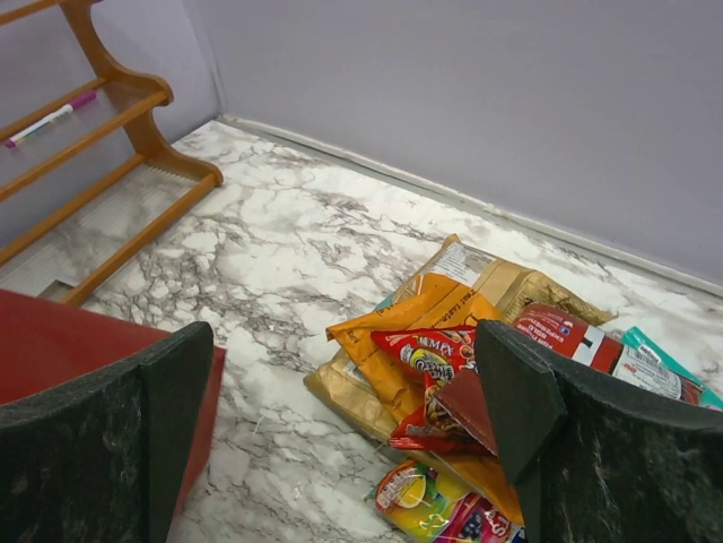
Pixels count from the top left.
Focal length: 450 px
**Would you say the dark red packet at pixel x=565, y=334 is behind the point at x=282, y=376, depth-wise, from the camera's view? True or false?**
False

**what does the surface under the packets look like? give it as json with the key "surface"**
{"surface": "white and grey marble pattern"}

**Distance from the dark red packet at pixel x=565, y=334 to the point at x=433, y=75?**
Approx. 37.1 cm

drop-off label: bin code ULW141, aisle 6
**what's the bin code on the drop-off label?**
the bin code is ULW141.

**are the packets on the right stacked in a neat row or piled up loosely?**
piled up loosely

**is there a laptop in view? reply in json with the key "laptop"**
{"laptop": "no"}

